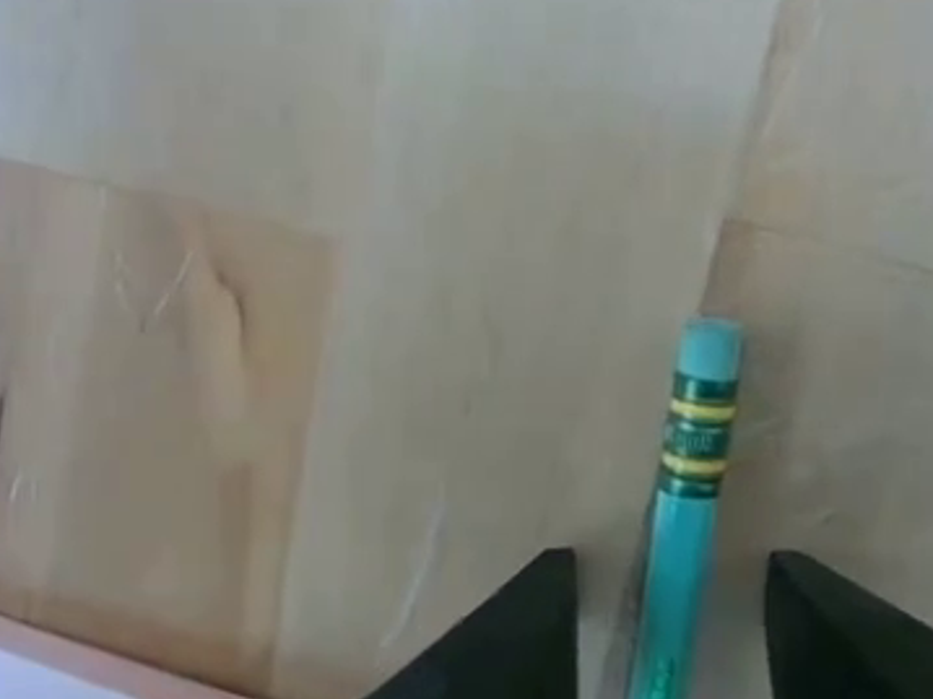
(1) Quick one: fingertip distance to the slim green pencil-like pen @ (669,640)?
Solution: About 0.008 meters
